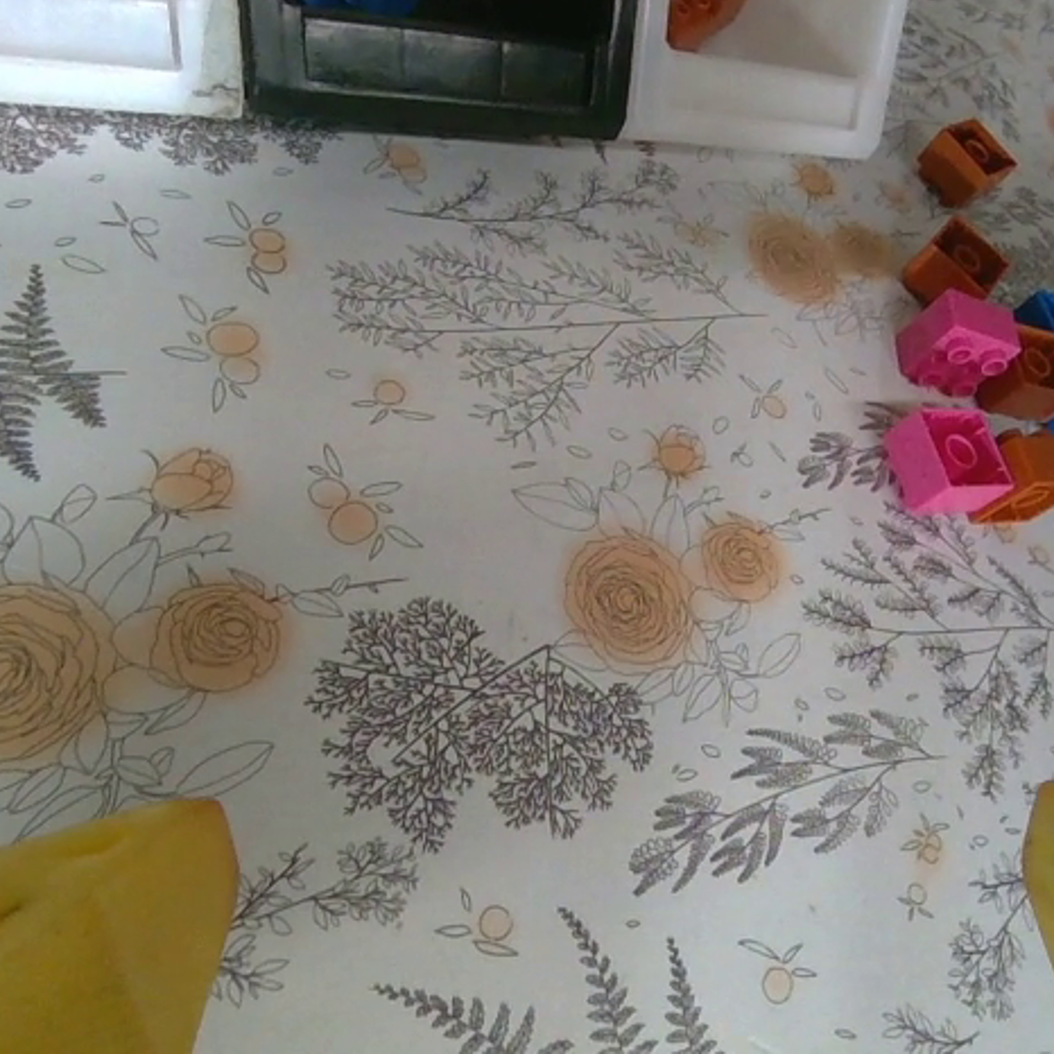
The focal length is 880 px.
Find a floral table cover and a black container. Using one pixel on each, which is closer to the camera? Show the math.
Floral table cover: at (410, 498), depth ≈ 23.5 cm
Black container: at (510, 53), depth ≈ 26.7 cm
Comparison: 23.5 < 26.7
Closer: floral table cover
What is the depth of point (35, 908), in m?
0.069
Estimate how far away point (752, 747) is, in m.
0.242
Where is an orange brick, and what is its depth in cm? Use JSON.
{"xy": [1048, 467], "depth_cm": 30.1}
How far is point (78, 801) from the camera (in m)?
0.175
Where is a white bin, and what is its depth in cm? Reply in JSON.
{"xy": [792, 80], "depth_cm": 32.4}
